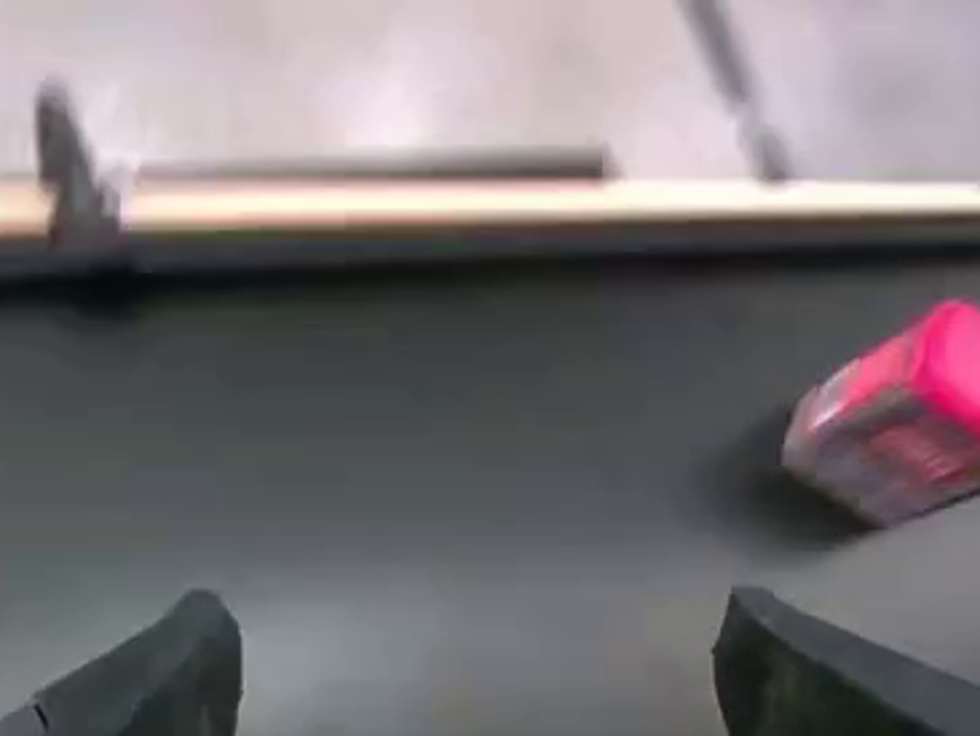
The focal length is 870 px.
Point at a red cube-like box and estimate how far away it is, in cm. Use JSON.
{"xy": [943, 413], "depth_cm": 32.2}
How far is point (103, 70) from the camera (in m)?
1.41
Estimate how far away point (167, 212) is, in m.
0.34
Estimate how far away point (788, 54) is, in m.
1.76
